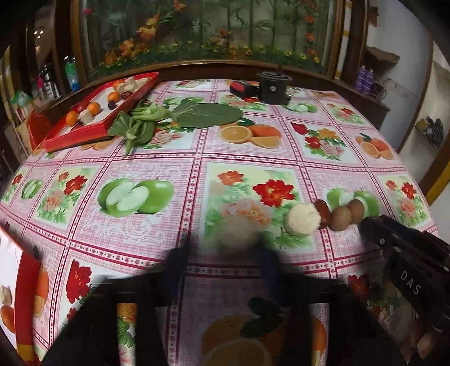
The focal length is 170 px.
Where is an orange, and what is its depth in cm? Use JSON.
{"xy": [233, 134], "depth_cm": 22.4}
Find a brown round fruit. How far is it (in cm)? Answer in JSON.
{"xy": [341, 215], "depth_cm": 12.2}
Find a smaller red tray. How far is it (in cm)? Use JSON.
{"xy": [80, 135], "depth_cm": 20.1}
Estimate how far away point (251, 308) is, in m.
0.096
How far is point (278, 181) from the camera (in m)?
0.171
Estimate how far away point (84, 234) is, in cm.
12.3
